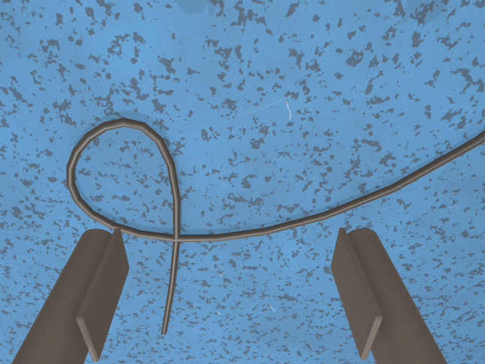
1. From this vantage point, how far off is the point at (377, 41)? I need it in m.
0.146 m
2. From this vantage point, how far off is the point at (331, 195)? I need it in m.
0.191 m
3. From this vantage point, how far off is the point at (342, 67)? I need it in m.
0.152 m
